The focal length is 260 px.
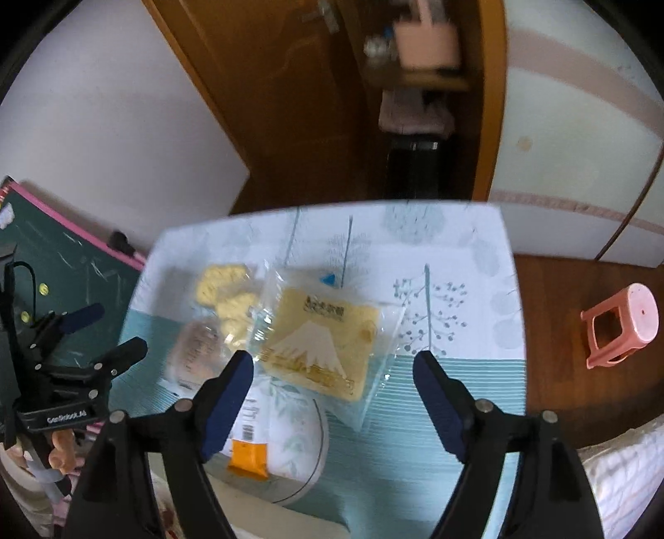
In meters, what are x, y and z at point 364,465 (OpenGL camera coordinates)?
(0.031, -0.177, -0.203)

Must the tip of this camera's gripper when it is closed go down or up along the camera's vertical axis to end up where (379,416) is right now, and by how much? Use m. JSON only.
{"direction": "down", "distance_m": 0.092}

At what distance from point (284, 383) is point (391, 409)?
11.9 centimetres

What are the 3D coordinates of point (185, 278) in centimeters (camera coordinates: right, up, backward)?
(-25.7, 1.2, -38.9)

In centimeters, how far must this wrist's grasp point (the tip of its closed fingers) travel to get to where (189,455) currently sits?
8.9

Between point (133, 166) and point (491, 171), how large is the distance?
1.311m

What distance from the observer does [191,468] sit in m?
0.048

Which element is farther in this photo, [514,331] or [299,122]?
[299,122]

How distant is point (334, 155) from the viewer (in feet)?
4.425

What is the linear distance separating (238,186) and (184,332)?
4.615 feet

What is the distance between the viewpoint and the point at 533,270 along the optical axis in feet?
2.778

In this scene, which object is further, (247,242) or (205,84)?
(205,84)

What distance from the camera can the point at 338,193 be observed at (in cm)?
129.6

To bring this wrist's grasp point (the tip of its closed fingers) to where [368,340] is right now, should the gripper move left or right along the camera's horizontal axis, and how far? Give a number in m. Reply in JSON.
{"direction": "right", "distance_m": 0.032}

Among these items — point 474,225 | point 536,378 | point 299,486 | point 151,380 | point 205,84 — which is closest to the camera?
point 299,486

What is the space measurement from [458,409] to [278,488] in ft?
0.818

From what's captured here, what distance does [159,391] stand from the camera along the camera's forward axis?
0.303 meters

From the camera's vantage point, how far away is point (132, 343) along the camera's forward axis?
0.139 m

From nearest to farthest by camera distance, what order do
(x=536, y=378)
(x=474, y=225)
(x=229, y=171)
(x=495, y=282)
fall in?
1. (x=495, y=282)
2. (x=474, y=225)
3. (x=536, y=378)
4. (x=229, y=171)

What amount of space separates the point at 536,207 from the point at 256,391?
96.2 centimetres

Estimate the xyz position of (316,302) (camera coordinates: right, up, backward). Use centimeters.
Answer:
(-1.6, -1.6, -24.3)

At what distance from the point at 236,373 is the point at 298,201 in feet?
4.478

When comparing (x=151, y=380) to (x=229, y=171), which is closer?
(x=151, y=380)

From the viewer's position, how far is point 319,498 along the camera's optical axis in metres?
0.194

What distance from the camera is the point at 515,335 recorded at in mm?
216

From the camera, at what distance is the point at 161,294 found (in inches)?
15.42

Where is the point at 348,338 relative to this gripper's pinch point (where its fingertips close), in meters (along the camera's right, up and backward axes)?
(0.013, -0.012, -0.098)
